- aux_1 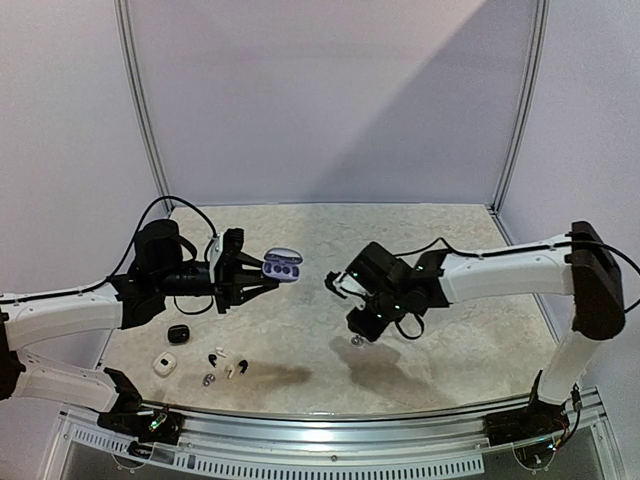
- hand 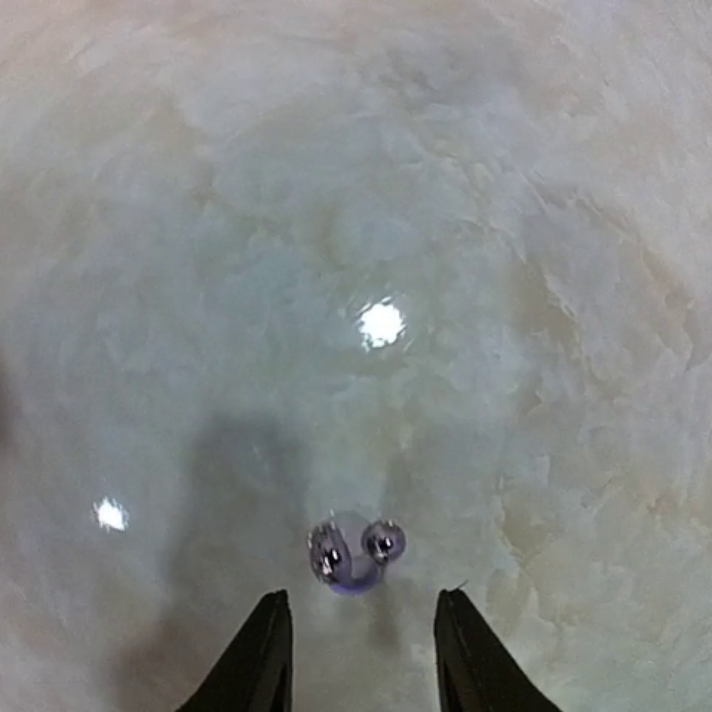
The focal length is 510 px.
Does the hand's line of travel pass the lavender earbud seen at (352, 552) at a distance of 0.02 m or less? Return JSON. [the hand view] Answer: {"answer": false}
